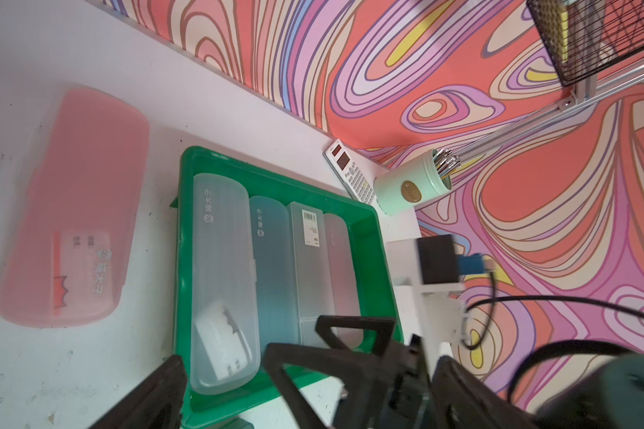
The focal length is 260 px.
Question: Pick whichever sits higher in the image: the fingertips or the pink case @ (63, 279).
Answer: The pink case @ (63, 279)

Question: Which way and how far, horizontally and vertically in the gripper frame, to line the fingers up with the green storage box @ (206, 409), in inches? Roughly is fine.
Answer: Left by 3 in, down by 5 in

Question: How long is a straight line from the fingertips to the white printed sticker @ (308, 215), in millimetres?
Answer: ~330 mm

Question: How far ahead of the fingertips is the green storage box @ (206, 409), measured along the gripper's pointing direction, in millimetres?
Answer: ~64 mm

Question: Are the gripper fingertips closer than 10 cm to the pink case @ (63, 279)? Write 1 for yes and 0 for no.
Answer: 0

